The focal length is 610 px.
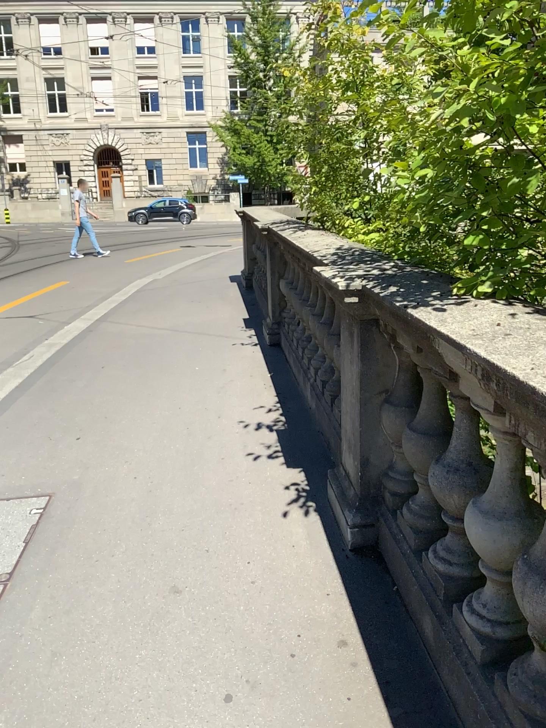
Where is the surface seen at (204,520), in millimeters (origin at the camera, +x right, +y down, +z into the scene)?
(-301, 688, 2639)

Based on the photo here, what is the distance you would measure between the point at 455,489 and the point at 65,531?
172 cm

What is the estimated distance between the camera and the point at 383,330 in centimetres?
222

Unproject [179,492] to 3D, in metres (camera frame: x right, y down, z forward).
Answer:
(-0.45, 0.62, 2.91)

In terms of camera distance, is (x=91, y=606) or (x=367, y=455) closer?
(x=91, y=606)

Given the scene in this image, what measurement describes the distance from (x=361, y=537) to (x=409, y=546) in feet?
1.03

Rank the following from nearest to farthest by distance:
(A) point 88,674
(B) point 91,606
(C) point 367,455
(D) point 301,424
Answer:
(A) point 88,674 → (B) point 91,606 → (C) point 367,455 → (D) point 301,424

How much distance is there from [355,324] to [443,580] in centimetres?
97

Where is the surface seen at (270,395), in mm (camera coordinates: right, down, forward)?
(-28, 234, 4262)

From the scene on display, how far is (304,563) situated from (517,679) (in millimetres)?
1023

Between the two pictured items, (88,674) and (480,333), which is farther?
(88,674)

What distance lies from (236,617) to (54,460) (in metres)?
1.71

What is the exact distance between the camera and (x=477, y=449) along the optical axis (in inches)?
68.1

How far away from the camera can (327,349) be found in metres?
3.34

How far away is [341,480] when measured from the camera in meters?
2.62

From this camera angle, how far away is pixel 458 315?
1.50 m

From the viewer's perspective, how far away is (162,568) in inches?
90.9

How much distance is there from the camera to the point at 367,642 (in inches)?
74.9

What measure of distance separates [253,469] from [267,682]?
1.42m

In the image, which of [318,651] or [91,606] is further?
[91,606]

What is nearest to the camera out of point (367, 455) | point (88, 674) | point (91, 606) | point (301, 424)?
point (88, 674)

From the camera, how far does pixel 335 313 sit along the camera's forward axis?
268 centimetres

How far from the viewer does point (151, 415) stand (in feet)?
12.9
